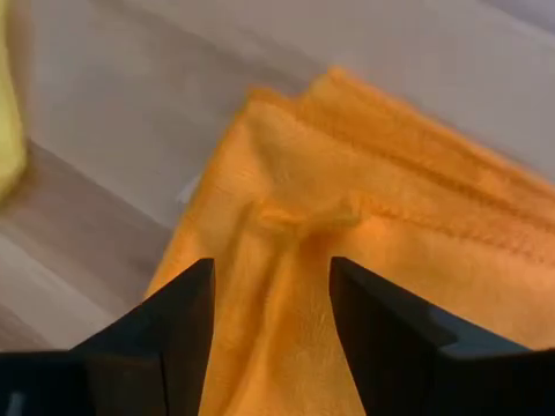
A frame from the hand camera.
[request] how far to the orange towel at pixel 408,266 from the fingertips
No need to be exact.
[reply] That's about 5 cm.
